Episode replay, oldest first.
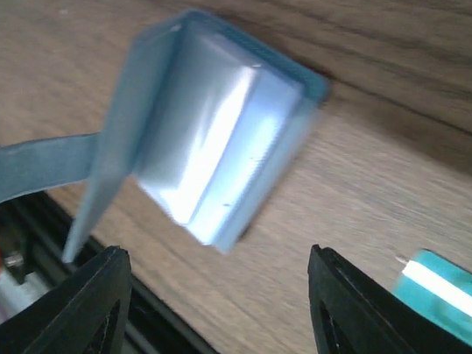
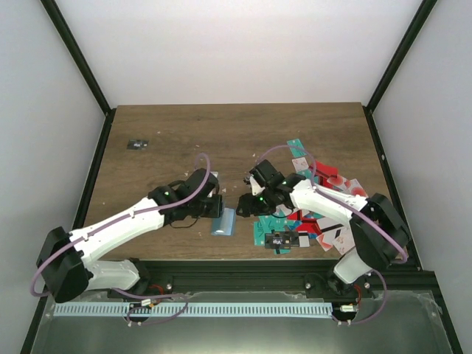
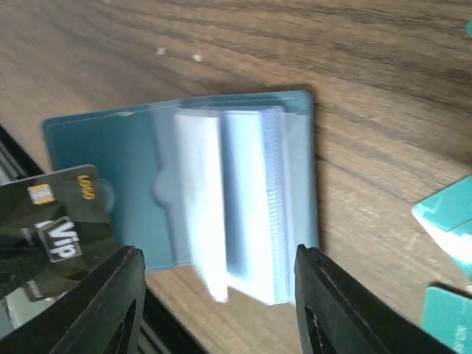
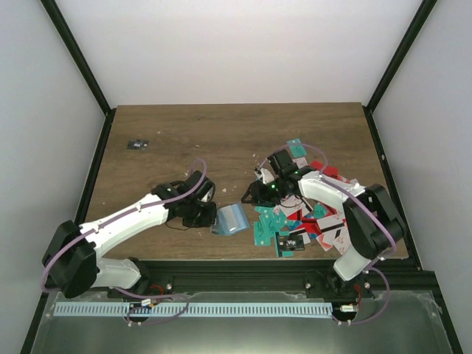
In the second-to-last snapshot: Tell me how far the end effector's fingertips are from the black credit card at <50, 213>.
0.113 m from the fingertips.

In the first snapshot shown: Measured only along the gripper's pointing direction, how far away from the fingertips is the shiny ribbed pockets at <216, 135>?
0.072 m.

